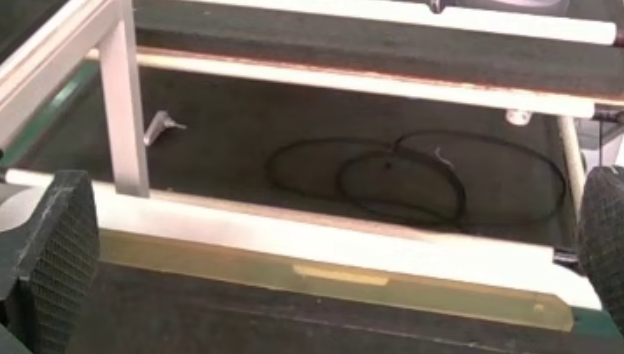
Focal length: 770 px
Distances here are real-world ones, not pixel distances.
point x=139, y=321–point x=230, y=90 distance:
45.9in
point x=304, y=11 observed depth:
43.6in
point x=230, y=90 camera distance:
67.9in
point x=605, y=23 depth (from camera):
40.3in
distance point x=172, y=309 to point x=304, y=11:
24.1in
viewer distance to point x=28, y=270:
4.8in
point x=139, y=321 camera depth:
23.7in
